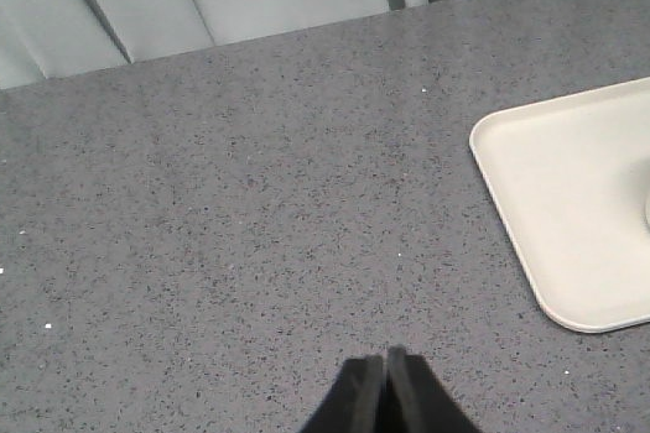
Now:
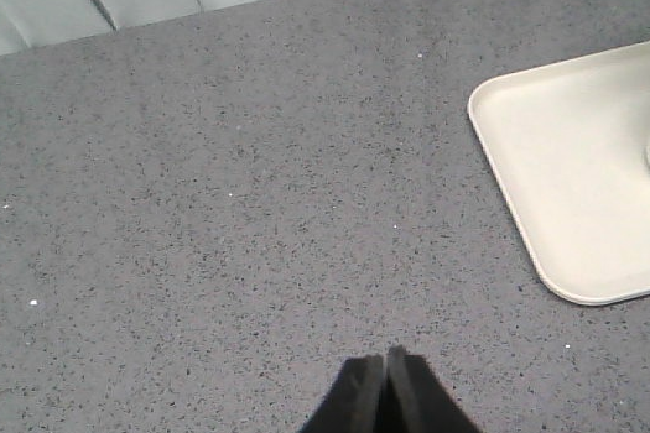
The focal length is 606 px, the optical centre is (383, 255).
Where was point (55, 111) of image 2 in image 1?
[71, 141]
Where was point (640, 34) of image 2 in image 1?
[635, 71]
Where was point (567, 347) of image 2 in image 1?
[566, 373]
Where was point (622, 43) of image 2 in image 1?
[618, 80]
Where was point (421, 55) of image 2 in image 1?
[425, 89]
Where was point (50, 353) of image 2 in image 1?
[63, 375]
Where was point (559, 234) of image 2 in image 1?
[557, 263]
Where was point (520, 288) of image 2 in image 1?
[520, 316]
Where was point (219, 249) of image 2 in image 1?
[229, 275]
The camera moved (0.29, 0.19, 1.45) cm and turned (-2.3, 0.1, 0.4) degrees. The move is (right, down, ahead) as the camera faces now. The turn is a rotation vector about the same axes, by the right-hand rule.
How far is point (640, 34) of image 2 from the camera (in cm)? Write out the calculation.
In image 1: (635, 71)
Lens distortion: small
Corrected for the turn = (635, 71) rotated by (2.3, -0.1, -0.4) degrees = (636, 42)
Disparity in y = 42 - 34 = 8 px, too small to triangulate
Depth by eye ~ 53.0 cm
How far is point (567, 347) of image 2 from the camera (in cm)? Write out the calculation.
In image 1: (566, 373)
Lens distortion: small
Corrected for the turn = (566, 373) rotated by (2.3, -0.1, -0.4) degrees = (564, 347)
Disparity in x = 564 - 567 = -3 px, too small to triangulate
Depth by eye ~ 37.5 cm
